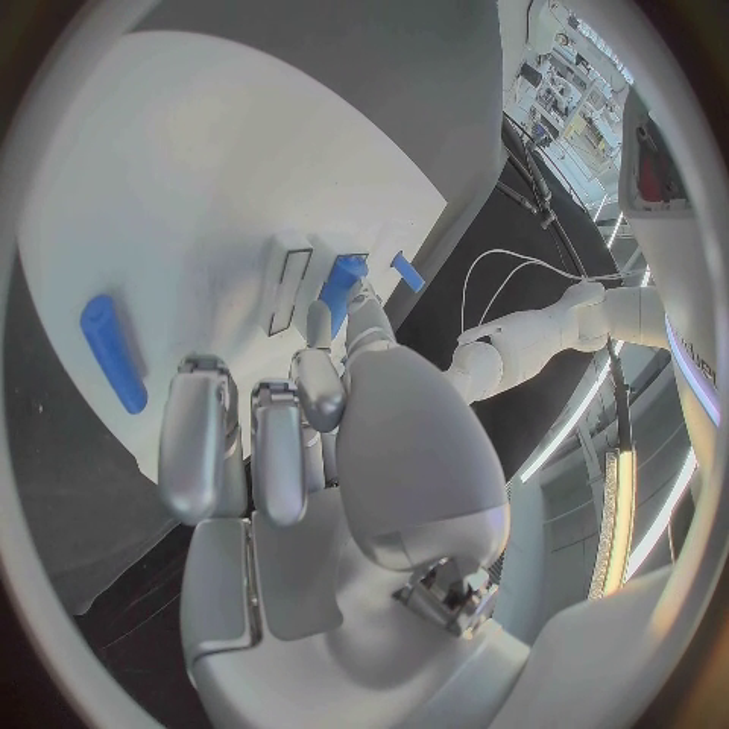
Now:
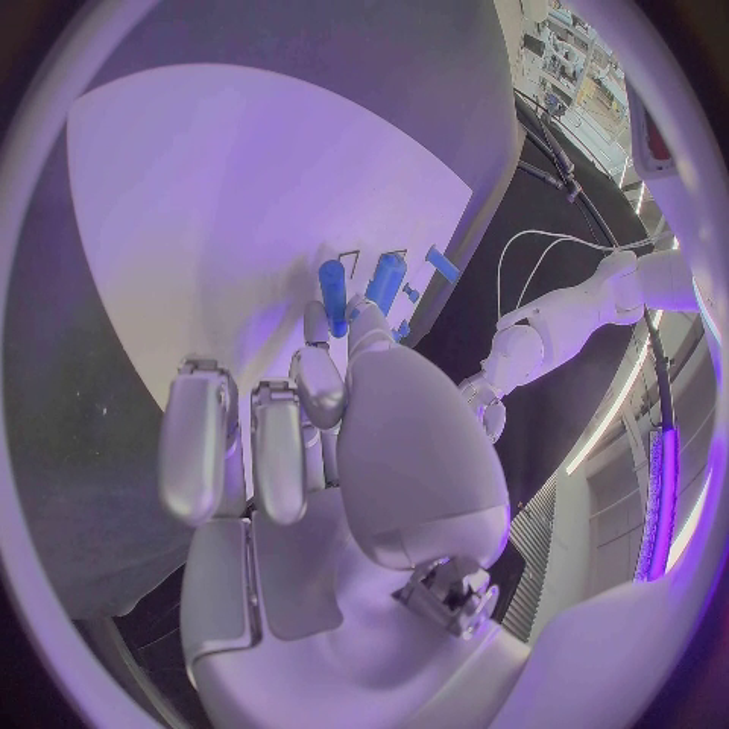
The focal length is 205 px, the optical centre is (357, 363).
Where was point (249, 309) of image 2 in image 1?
[184, 305]
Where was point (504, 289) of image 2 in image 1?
[468, 304]
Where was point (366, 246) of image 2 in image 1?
[322, 246]
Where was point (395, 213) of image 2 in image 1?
[360, 213]
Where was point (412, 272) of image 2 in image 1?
[374, 277]
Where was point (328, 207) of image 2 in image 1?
[281, 197]
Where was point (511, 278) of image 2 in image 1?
[475, 295]
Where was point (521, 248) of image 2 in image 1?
[489, 266]
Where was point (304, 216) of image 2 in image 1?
[250, 204]
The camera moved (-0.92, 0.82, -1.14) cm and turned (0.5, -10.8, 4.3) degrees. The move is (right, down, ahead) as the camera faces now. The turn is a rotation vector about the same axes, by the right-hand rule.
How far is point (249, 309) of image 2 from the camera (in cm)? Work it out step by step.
Same point in image 1: (184, 305)
Lens distortion: too large to triangulate
Estimated depth ≈ 10.0 cm
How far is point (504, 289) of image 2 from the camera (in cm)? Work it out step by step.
Same point in image 1: (468, 304)
Lens distortion: too large to triangulate
Estimated depth ≈ 54.4 cm
